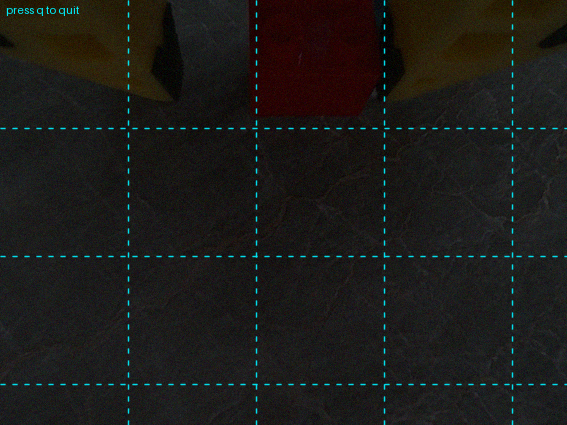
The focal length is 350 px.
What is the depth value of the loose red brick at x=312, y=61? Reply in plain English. Depth: 8.2 cm.
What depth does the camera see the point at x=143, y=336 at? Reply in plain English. Looks like 8.3 cm.
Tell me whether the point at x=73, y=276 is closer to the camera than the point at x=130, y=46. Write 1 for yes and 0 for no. 0
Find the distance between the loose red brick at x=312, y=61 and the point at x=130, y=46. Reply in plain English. My estimate is 4.0 cm.
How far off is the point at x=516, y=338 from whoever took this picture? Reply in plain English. Its depth is about 8.8 cm.
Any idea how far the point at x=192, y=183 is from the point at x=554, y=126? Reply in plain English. I'd say 10.8 cm.
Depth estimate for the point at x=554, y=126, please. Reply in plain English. Depth: 10.3 cm.
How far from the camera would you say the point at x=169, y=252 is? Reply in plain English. Roughly 8.8 cm from the viewpoint.
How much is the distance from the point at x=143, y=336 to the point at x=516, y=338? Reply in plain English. Straight line: 9.4 cm.
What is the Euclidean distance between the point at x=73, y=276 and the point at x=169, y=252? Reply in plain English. About 2.4 cm, straight-line.
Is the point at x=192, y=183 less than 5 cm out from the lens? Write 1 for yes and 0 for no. 0
